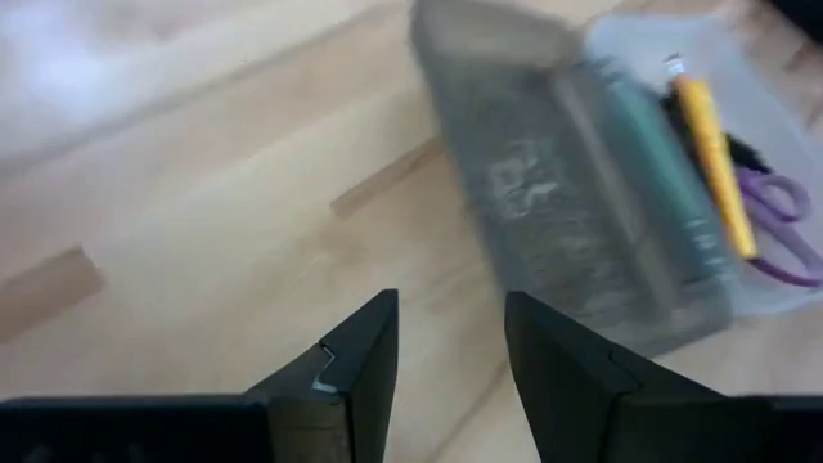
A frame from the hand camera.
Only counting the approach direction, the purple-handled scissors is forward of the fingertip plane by 18.7 centimetres.
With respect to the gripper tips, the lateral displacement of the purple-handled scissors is 24.3 centimetres to the right.
